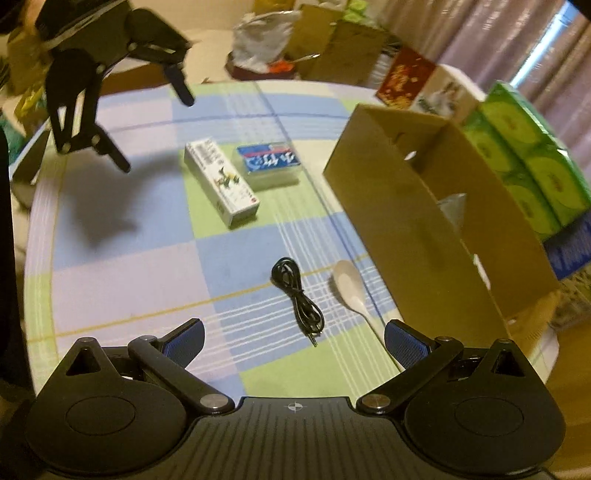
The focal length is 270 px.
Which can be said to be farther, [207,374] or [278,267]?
[278,267]

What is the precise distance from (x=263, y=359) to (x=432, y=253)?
19.0 centimetres

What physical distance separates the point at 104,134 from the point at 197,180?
0.140m

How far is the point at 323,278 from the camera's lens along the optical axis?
0.295 meters

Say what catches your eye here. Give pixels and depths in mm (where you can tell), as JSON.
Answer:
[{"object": "silver pouch", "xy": [453, 211], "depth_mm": 337}, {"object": "black cable", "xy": [297, 295]}, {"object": "white spoon", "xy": [351, 288], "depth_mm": 290}]

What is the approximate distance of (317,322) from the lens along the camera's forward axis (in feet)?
0.861

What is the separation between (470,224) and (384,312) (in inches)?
8.96

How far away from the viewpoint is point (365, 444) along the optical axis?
4.3cm

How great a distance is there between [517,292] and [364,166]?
30.5cm

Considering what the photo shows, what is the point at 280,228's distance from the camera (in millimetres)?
310

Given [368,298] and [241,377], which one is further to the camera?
[368,298]

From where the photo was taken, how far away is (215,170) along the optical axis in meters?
0.286

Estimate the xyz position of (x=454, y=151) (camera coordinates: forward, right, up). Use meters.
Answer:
(0.361, 0.251, 0.161)

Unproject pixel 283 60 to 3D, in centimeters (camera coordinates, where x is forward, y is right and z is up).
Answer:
(95.2, -4.6, 81.0)

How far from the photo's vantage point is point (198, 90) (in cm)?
40.0

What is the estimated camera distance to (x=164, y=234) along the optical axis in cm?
26.4

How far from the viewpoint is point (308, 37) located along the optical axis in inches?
34.73

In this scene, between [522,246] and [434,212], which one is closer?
[434,212]
